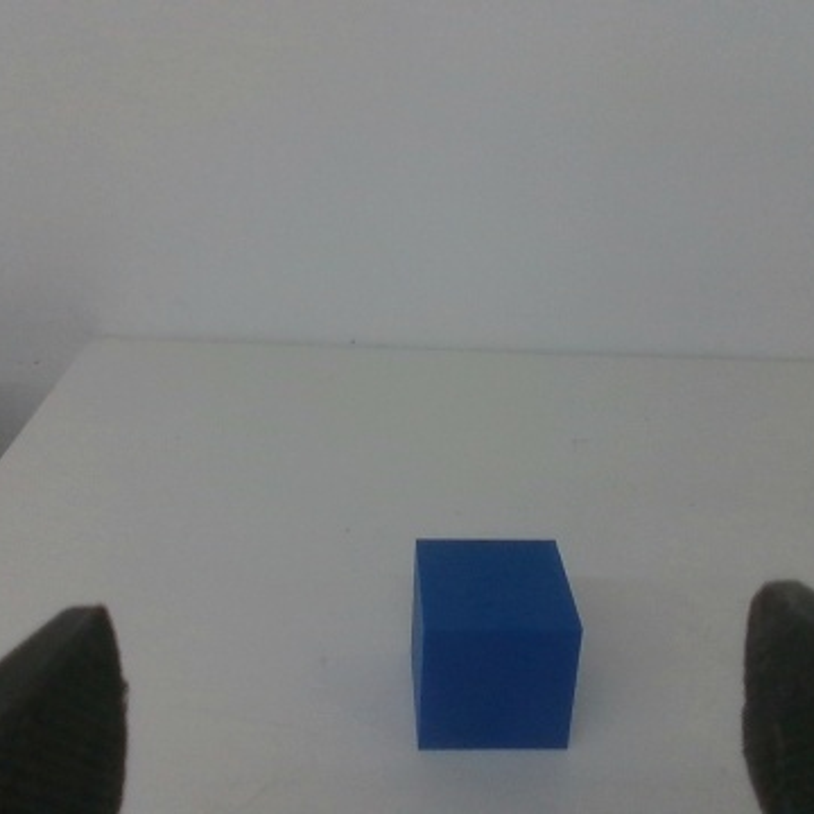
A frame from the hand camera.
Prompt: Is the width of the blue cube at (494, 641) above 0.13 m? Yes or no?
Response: No.

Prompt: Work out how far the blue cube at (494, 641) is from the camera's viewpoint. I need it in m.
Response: 0.320 m.

